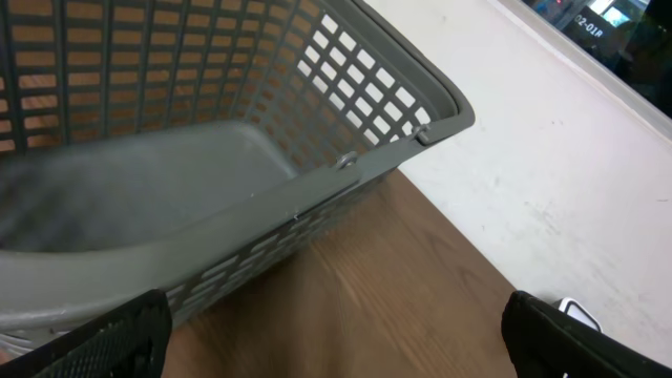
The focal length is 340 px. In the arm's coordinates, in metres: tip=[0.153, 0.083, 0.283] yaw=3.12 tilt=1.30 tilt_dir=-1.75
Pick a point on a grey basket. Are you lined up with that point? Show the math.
Grey basket: pixel (311, 99)
Where the gripper would land if it went straight down: below the image
Offset right in the image ~ 0.039 m
Offset up in the image ~ 0.385 m
Image right, in the arm's axes = (cos(yaw), sin(yaw)) = (cos(3.12), sin(3.12)) = (-1.000, 0.022)
Image up, in the arm's axes = (-sin(yaw), cos(yaw)) = (-0.022, -1.000)
Move = offset right * image right + offset up * image up = 0.039 * (-1.000, 0.022) + 0.385 * (-0.022, -1.000) = (-0.047, -0.384) m
Goal = tip + move = (0.153, 0.083) + (-0.047, -0.384) = (0.106, -0.301) m
Length of the move = sqrt((-0.047)**2 + (-0.384)**2) = 0.387 m
Lined up (within 0.02 m)? 0.387 >= 0.02, so no
